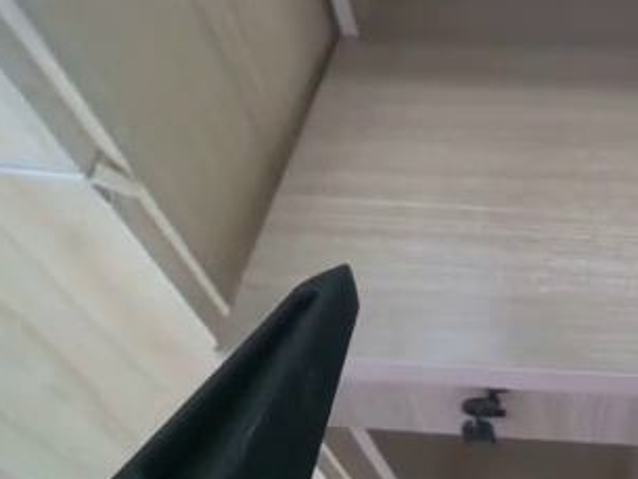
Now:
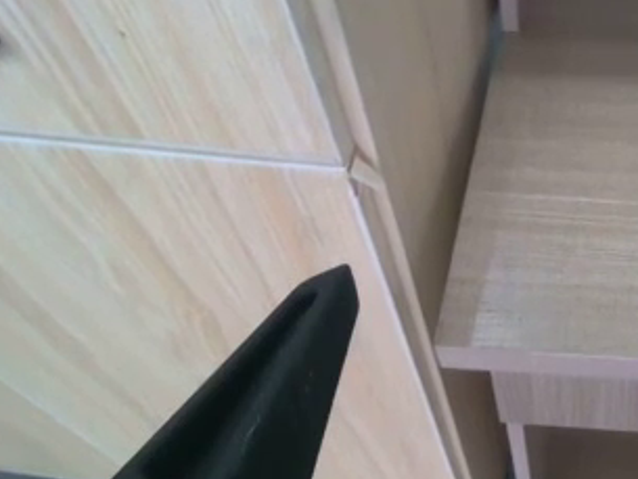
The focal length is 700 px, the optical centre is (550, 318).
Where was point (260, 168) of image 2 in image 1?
[4, 175]
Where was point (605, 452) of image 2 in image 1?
[511, 455]
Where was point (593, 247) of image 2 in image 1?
[389, 251]
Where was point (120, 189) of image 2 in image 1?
out of view
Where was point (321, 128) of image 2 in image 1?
[42, 136]
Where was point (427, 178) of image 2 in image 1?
[229, 184]
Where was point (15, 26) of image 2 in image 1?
out of view
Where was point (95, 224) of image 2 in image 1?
out of view
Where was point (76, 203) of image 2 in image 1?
out of view
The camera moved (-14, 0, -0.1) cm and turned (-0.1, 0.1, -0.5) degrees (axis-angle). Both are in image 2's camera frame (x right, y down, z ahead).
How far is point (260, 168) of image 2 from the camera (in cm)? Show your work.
Same point in image 1: (4, 175)
Lens distortion: small
Without the rotation = (4, 175) rotated by (0.1, -0.1, 0.5) degrees = (3, 169)
Disparity in x = 3 − 260 = -257 px
Pixels from centre = 3 − 550 = -547 px
Depth = (focal length × move right − pixels from centre × move ahead) ÷ disparity = (700 × (-14) − (-547) × (-0.1)) ÷ (-257) = (-9800 − 54.7) ÷ (-257) = -9854.7 ÷ (-257) = 38.3 cm
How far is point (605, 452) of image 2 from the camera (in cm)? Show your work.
Same point in image 1: (511, 455)
Lens distortion: small
Without the rotation = (511, 455) rotated by (0.1, -0.1, 0.5) degrees = (509, 453)
Disparity in x = 509 − 605 = -96 px
Pixels from centre = 509 − 550 = -41 px
Depth = (focal length × move right − pixels from centre × move ahead) ÷ disparity = (700 × (-14) − (-41) × (-0.1)) ÷ (-96) = (-9800 − 4.1) ÷ (-96) = -9804.1 ÷ (-96) = 102.1 cm
